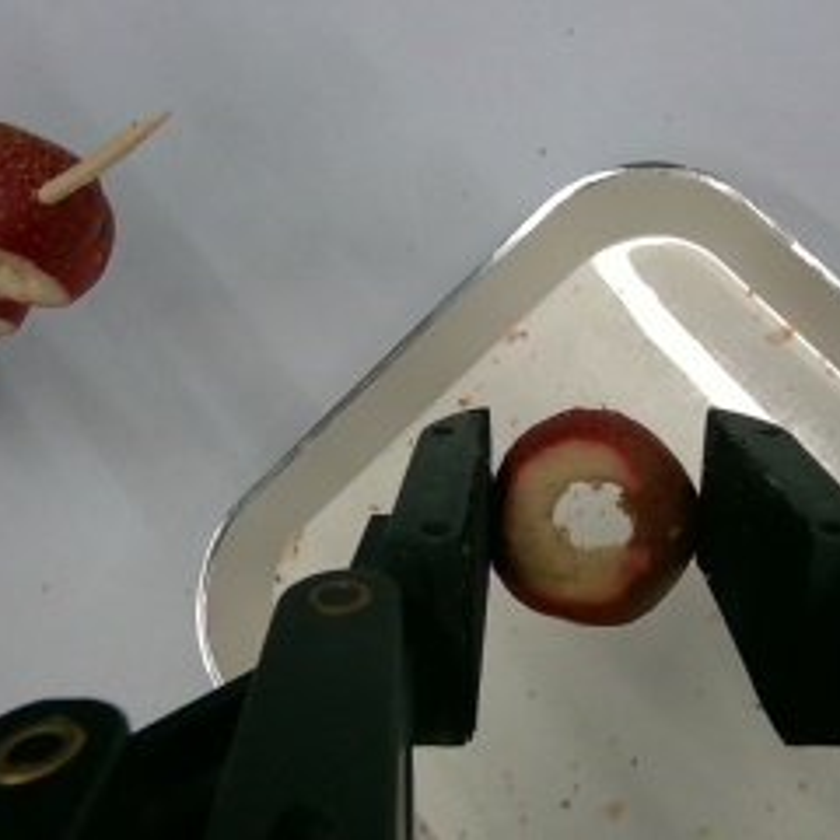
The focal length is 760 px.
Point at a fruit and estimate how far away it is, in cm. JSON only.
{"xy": [596, 582], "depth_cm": 8.2}
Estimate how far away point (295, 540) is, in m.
0.180
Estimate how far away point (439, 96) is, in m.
0.194
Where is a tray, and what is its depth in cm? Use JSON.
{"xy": [652, 309], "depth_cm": 16.9}
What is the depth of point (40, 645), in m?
0.196
